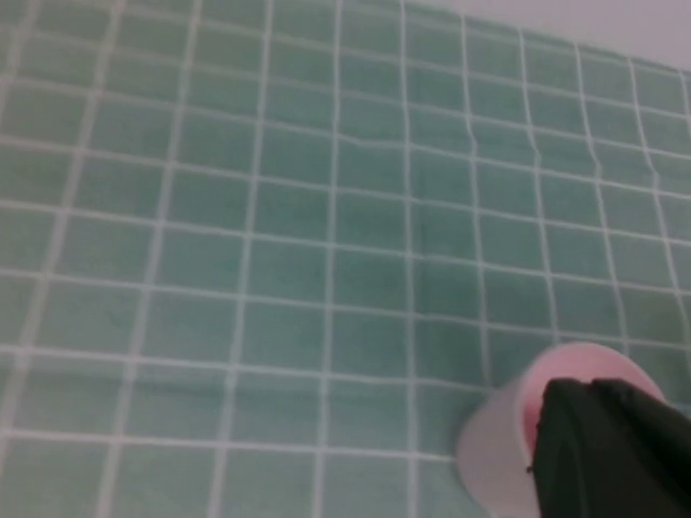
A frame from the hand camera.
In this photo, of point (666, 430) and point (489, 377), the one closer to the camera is point (666, 430).
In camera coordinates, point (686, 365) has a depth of 36 cm.
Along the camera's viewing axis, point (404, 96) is 41 cm out.
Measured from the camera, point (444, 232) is 37 cm away.
